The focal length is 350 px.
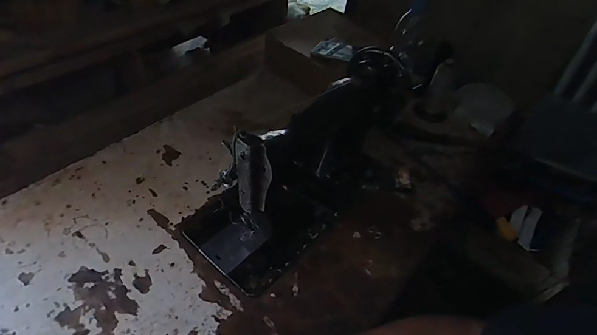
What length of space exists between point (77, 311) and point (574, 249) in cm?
83.0

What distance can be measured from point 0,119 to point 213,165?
396 mm

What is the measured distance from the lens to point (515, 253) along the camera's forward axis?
70.3cm

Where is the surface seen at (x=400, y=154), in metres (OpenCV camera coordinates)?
(0.207, -0.026, 0.698)

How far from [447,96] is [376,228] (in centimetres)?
42.8

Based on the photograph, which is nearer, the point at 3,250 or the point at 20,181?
the point at 3,250

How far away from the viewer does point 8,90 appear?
57.6cm

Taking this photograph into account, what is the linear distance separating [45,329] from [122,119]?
1.647 ft

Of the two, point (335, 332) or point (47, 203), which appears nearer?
point (335, 332)

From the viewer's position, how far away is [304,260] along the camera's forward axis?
0.537m

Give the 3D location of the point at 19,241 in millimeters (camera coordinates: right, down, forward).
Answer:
(-419, 111, 520)

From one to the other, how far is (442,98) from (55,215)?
0.822 meters

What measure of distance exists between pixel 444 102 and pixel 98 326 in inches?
31.78

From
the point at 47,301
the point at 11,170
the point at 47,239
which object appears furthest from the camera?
the point at 11,170

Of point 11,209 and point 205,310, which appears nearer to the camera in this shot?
point 205,310

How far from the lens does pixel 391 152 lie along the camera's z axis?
2.288 ft

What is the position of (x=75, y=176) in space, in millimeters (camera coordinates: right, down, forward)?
(-394, 16, 610)

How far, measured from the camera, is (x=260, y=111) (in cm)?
77.5

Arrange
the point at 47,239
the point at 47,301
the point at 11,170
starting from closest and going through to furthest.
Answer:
1. the point at 47,301
2. the point at 47,239
3. the point at 11,170

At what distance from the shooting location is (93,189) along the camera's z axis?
0.593 meters

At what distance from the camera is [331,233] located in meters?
0.578

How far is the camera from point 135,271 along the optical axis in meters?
0.502

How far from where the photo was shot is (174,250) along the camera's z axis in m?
0.531
